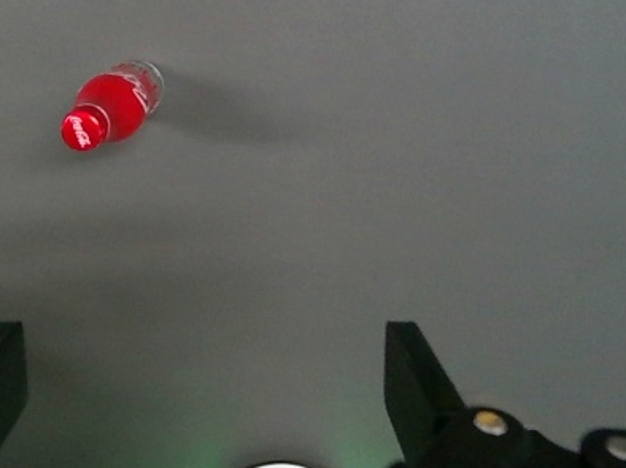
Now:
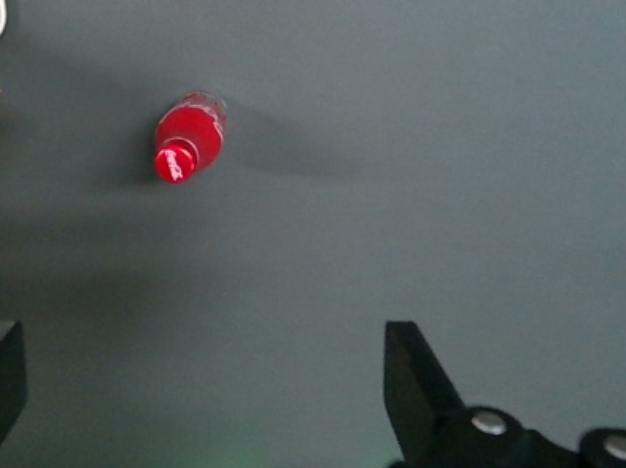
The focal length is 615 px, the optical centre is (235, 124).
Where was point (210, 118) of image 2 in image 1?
[130, 84]
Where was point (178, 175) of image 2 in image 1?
[86, 142]
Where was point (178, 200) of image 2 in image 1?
[118, 175]
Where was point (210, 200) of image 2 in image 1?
[151, 173]
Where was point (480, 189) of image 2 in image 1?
[427, 146]
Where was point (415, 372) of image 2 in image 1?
on the gripper
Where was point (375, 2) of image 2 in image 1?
out of view
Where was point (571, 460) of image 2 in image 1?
on the gripper
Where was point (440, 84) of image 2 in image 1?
[379, 40]
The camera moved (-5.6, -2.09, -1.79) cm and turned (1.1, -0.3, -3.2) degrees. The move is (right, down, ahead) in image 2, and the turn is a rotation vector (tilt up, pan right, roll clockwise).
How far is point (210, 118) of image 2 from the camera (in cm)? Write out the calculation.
In image 1: (130, 84)
Lens distortion: small
Without the rotation = (130, 84) rotated by (-1.1, 0.3, 3.2) degrees = (135, 90)
Disparity in x = 135 - 210 = -75 px
Pixels from centre = 135 - 235 = -100 px
Depth = (focal length * move right - pixels from centre * move ahead) / disparity = (615 * (-5.6) - (-100) * (-1.79)) / (-75) = (-3444 - 179) / (-75) = -3623 / (-75) = 48.3 cm
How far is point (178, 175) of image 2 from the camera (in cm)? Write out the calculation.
In image 1: (86, 142)
Lens distortion: small
Without the rotation = (86, 142) rotated by (-1.1, 0.3, 3.2) degrees = (88, 146)
Disparity in x = 88 - 178 = -90 px
Pixels from centre = 88 - 235 = -147 px
Depth = (focal length * move right - pixels from centre * move ahead) / disparity = (615 * (-5.6) - (-147) * (-1.79)) / (-90) = (-3444 - 263.13) / (-90) = -3707.13 / (-90) = 41.2 cm
